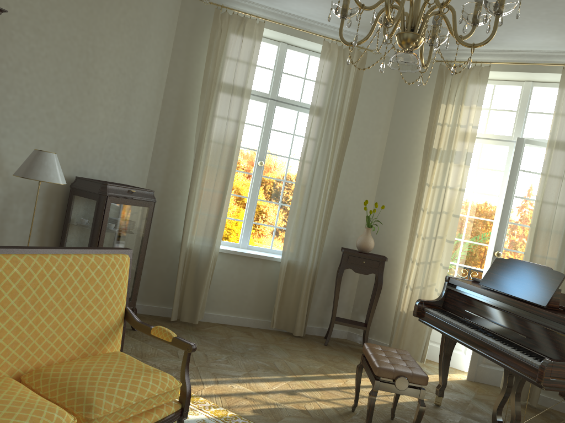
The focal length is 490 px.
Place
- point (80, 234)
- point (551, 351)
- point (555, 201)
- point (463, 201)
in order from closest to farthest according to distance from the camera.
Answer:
1. point (551, 351)
2. point (80, 234)
3. point (555, 201)
4. point (463, 201)

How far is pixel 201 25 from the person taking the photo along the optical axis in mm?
5341

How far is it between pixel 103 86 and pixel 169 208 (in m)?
1.46

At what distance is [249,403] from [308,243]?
7.63 ft

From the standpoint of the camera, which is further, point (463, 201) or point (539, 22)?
point (463, 201)

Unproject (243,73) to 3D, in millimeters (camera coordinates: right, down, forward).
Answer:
(-422, -1500, 5311)

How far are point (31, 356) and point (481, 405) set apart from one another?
401 cm

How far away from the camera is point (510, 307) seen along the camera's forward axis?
3.65 m

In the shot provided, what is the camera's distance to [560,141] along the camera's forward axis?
4.90m

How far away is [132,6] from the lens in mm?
4747

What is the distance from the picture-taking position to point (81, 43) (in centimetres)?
435

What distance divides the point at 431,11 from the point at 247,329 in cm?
439

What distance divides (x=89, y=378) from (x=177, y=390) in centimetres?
45

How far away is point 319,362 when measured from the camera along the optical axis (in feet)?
16.1

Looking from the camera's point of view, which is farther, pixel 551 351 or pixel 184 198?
pixel 184 198

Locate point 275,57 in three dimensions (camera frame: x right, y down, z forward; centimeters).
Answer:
(-8, -186, 589)

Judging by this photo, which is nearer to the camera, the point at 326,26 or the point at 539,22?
the point at 539,22

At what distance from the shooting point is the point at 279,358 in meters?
4.81

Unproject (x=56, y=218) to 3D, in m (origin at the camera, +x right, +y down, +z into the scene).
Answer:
(-2.06, 0.07, 4.46)

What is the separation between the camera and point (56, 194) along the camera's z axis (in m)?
4.41

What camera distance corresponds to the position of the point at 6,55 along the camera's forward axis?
3.83 metres

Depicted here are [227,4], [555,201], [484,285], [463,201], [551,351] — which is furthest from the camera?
[463,201]

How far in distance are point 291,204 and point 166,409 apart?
3.38m
